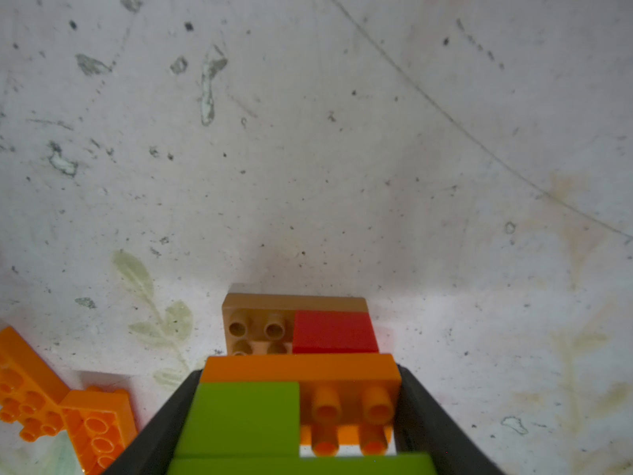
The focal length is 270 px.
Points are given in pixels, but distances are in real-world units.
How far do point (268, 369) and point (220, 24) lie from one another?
0.10m

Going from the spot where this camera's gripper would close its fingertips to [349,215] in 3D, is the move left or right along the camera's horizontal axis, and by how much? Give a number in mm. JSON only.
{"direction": "right", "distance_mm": 20}

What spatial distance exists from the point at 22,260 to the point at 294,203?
0.424 feet

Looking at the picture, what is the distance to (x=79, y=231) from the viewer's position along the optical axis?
108 mm

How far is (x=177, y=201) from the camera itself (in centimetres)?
10.4

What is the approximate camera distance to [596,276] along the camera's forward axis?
122mm

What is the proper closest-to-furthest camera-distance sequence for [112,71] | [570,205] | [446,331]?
[112,71] < [570,205] < [446,331]

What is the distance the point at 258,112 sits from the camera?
0.09 meters

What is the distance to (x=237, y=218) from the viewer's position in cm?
10.8

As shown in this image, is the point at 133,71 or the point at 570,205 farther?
the point at 570,205

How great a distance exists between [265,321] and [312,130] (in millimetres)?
76

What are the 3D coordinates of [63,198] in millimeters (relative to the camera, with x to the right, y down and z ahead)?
(-106, -15, 102)

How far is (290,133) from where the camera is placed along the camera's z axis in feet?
0.31

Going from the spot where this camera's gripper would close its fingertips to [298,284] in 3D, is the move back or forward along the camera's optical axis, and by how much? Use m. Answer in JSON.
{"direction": "forward", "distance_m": 0.025}

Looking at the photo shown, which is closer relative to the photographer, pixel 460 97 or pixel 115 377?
pixel 460 97

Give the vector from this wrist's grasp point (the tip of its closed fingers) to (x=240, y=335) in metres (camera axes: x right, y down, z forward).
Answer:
(-0.026, -0.009, 0.018)

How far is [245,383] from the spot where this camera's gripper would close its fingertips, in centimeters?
2.2

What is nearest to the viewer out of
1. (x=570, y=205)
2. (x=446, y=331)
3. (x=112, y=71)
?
(x=112, y=71)

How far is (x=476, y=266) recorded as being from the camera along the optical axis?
0.389ft

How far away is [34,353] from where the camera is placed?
0.13 meters

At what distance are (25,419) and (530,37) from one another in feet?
0.93

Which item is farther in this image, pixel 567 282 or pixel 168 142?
pixel 567 282

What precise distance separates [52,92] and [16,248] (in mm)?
71

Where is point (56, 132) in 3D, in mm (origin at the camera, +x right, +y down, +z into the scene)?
(-99, -37, 92)

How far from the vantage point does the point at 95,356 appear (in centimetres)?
13.5

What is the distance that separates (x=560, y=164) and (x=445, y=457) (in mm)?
101

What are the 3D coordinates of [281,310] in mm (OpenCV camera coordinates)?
(-16, 29, 115)
